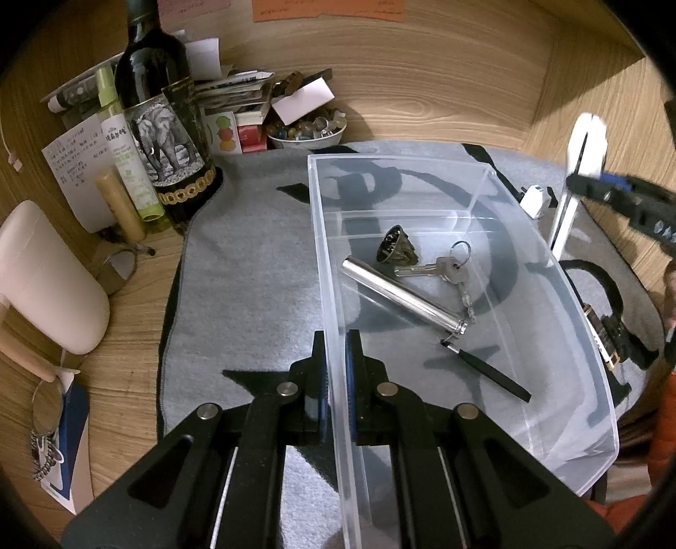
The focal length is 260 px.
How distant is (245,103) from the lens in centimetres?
22.2

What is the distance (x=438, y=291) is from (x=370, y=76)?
12.94 inches

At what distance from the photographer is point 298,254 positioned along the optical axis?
222mm

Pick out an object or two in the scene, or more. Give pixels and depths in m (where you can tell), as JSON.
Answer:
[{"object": "wine bottle", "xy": [165, 135], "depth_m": 0.158}, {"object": "silver tube", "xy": [406, 296], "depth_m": 0.181}, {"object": "black pen", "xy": [486, 374], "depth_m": 0.158}, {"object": "green spray bottle", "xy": [123, 156]}, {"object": "clear plastic bin", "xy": [486, 204]}, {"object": "grey mat", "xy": [254, 262], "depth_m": 0.218}]

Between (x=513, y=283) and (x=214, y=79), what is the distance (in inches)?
14.17

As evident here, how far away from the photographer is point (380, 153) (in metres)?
0.324

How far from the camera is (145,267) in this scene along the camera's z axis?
0.229 meters

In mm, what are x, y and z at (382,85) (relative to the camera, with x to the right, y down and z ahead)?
(69, -289, 320)

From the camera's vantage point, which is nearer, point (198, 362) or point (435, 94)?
point (198, 362)

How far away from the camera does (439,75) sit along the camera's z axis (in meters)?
0.306

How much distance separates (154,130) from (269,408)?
0.219m

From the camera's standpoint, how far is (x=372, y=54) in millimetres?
277

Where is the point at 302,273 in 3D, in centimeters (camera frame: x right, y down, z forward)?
(-2.9, 0.0, 21.1)

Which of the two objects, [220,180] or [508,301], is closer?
[508,301]

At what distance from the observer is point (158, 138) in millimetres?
155

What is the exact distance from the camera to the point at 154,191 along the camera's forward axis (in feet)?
0.667

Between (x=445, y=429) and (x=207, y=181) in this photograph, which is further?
(x=207, y=181)

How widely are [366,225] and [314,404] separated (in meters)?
0.186
